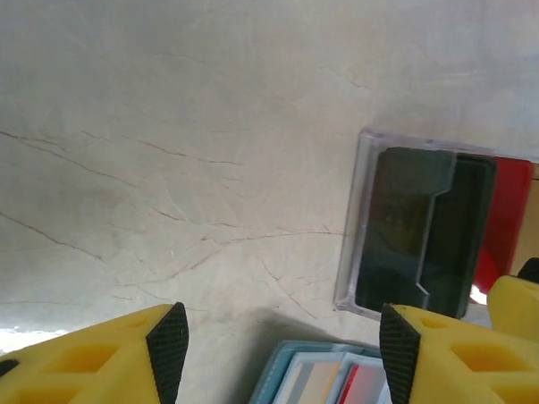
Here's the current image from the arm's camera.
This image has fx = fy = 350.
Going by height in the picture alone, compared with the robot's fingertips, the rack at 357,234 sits higher.
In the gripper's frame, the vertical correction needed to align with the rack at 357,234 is 0.040 meters down.
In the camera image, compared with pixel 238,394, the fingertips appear higher.
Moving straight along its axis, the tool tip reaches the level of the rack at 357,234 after 0.104 meters.
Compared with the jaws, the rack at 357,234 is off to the right.
